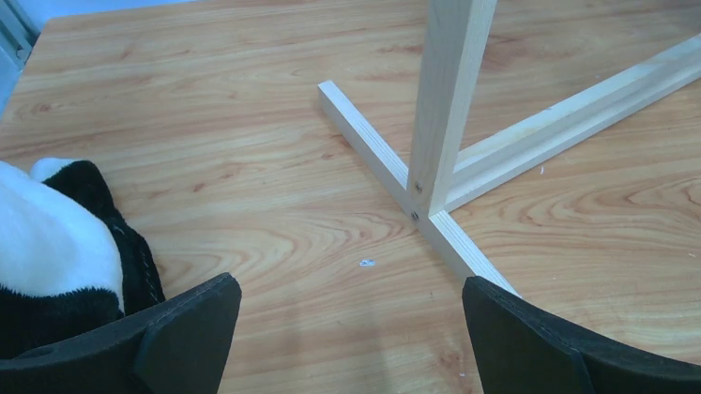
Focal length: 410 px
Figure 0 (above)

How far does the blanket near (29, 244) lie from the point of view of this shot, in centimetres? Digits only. 15.2
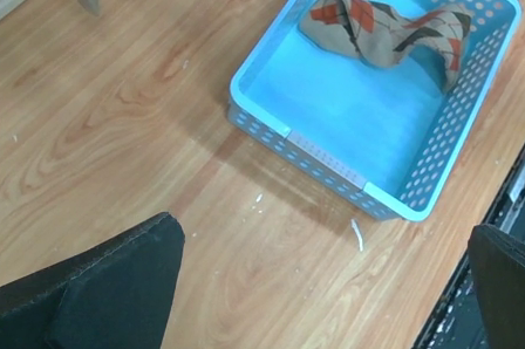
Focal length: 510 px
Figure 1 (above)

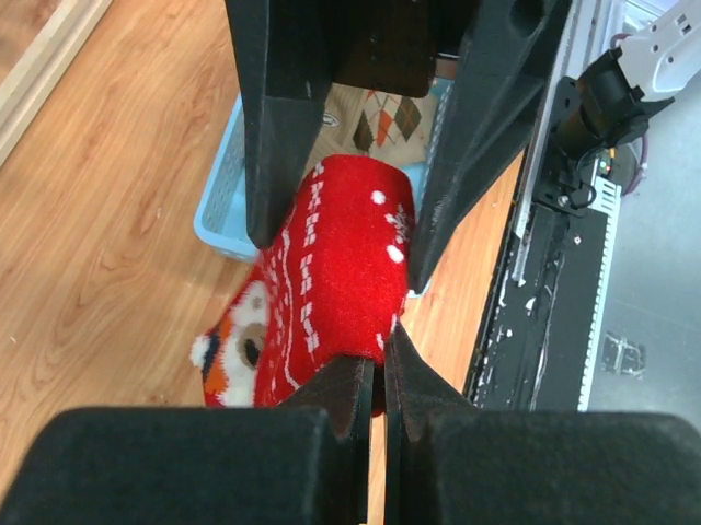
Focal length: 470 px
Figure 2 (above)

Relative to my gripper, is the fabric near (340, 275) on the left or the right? left
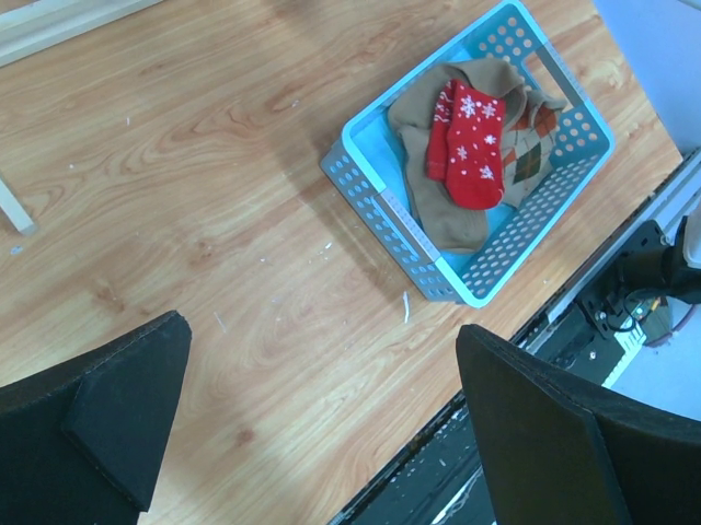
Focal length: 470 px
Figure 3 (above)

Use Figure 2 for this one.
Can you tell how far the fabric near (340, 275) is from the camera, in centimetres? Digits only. 12.2
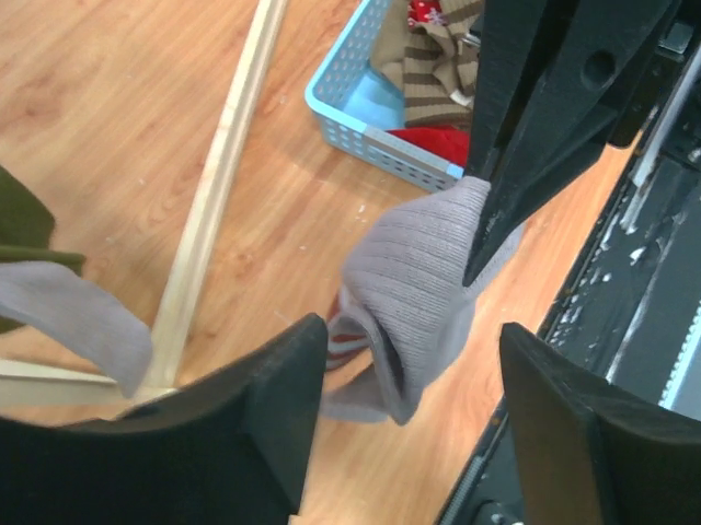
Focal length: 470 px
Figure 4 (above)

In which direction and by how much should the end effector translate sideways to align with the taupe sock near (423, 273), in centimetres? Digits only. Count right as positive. 0.3
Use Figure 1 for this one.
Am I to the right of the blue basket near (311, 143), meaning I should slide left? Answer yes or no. yes
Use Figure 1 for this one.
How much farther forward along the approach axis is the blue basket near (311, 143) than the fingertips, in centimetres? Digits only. 21.1
